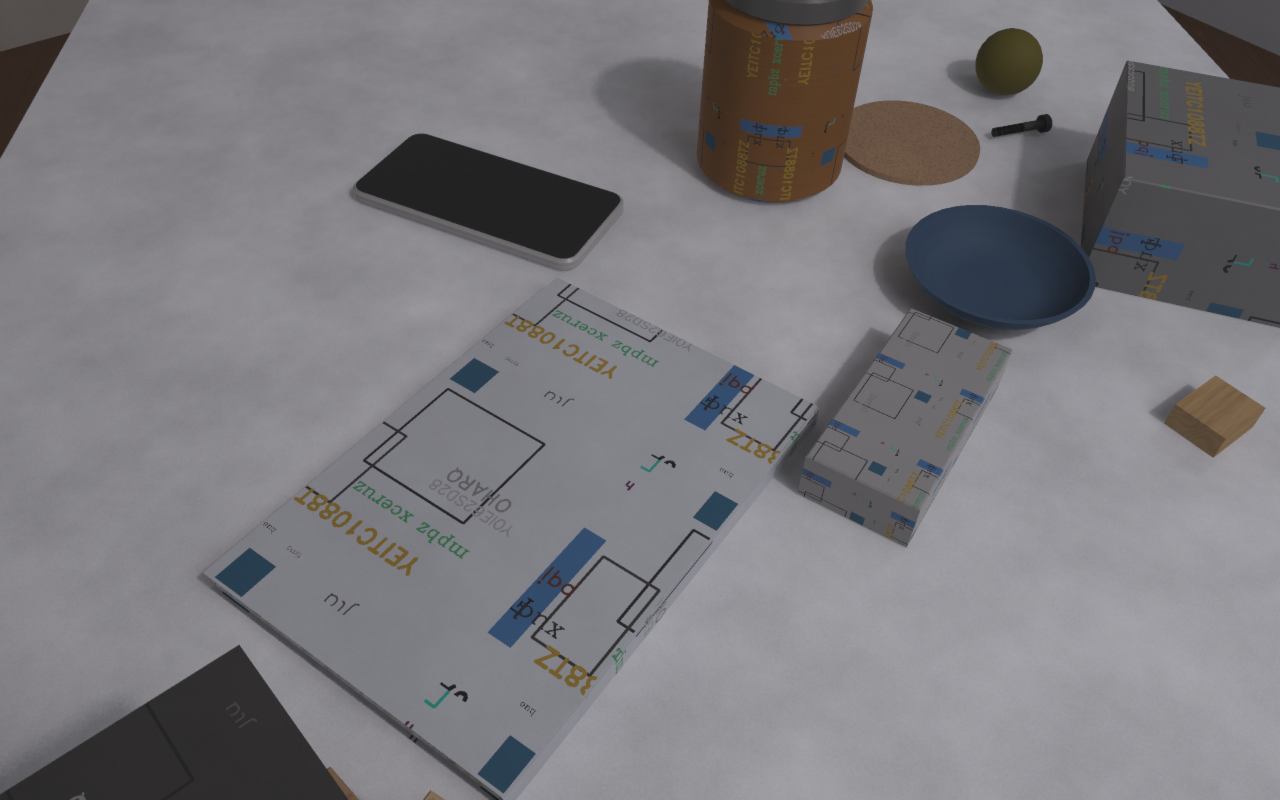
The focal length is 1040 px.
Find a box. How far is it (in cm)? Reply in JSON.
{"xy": [904, 426], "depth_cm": 46.2}
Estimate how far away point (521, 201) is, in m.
0.599
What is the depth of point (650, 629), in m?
0.417
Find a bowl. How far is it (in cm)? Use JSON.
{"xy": [999, 267], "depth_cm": 57.7}
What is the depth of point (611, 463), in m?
0.462
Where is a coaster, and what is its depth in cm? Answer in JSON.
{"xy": [910, 143], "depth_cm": 65.9}
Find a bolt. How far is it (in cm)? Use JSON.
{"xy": [1038, 124], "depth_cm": 67.3}
